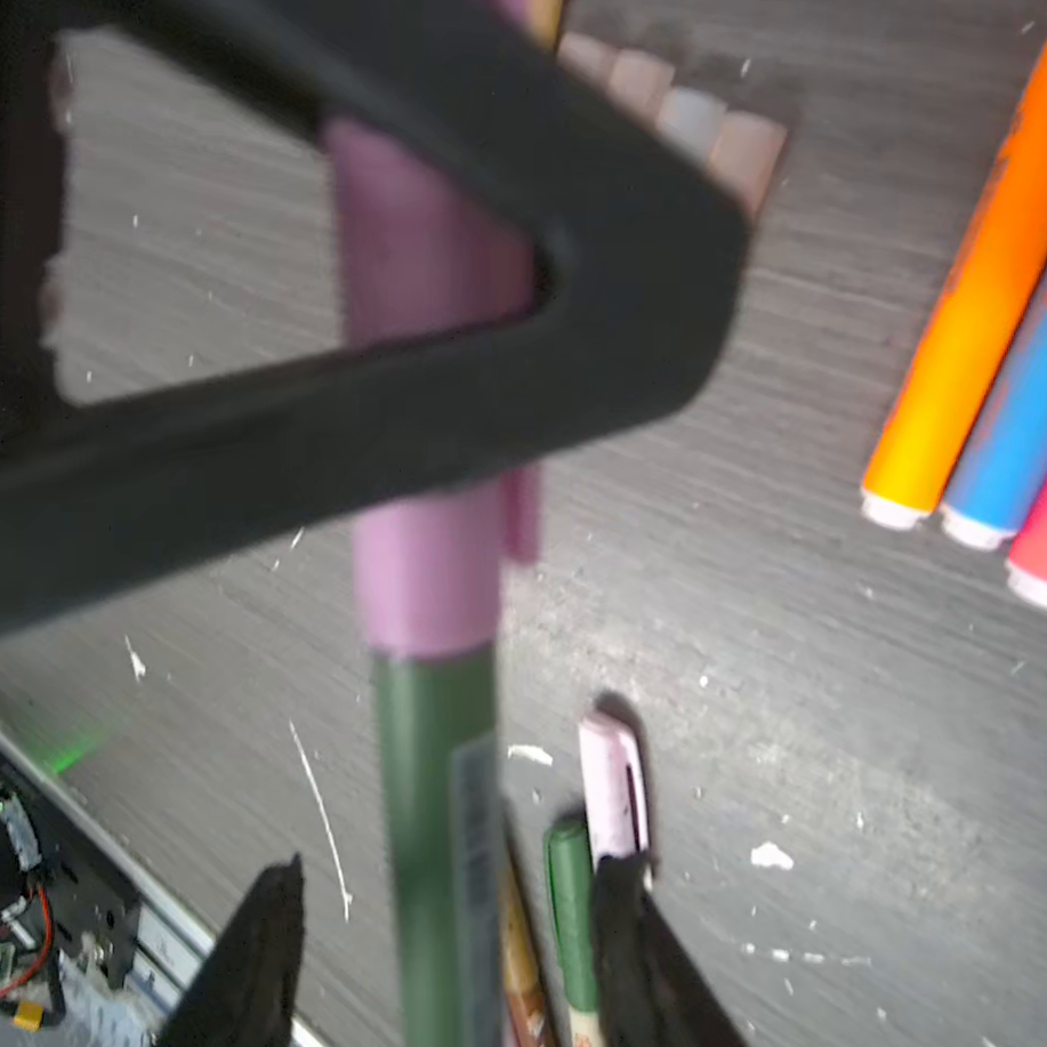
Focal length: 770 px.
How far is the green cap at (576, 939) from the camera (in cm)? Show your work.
Actual size ≈ 6.0 cm
Edges: (566, 821), (582, 1010)
Apparent size = √((582 - 566)² + (1010 - 821)²) = 190 px
Depth = focal length · actual size / apparent size = 770 · 6.0 / 190 = 24.3 cm
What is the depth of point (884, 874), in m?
0.20
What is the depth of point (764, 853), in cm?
21.9
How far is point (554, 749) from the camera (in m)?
0.25
